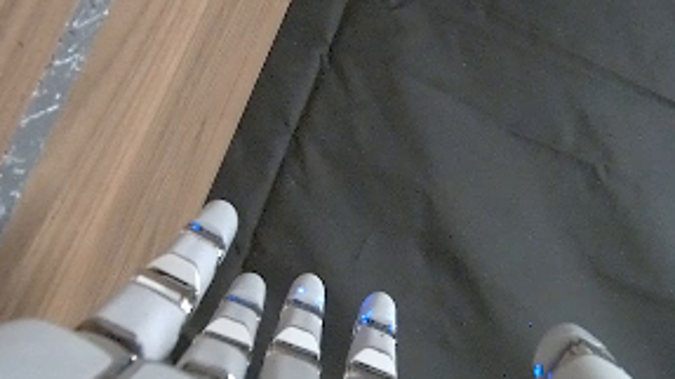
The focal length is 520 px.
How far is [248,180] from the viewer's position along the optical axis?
461 mm

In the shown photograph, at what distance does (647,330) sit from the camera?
0.463 meters

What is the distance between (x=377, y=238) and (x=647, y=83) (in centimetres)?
30.6

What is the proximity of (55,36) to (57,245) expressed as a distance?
8.8 cm

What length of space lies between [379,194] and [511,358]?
17.9cm

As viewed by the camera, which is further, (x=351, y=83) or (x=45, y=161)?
(x=351, y=83)

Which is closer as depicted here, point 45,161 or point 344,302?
point 45,161

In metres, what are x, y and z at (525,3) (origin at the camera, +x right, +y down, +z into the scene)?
(0.184, -0.163, 0.541)

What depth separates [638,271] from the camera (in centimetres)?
47.7

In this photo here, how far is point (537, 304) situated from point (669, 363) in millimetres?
132

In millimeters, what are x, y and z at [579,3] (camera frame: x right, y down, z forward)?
(239, -165, 545)

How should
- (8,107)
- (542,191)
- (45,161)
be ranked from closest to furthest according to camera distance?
(8,107), (45,161), (542,191)

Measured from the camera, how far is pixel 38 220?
0.697 ft

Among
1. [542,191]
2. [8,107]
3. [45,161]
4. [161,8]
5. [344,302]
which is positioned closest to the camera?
[8,107]

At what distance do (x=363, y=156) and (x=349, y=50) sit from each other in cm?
9.6

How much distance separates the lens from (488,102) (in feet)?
1.669

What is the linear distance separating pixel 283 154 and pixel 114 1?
0.856 ft

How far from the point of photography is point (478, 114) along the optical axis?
0.505 m

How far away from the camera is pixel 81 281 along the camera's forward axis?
267 mm

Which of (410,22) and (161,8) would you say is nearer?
(161,8)

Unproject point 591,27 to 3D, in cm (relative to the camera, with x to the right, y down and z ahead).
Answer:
(24.9, -14.3, 53.9)

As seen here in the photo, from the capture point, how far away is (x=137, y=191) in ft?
0.986

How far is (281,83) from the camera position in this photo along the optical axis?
0.490 m
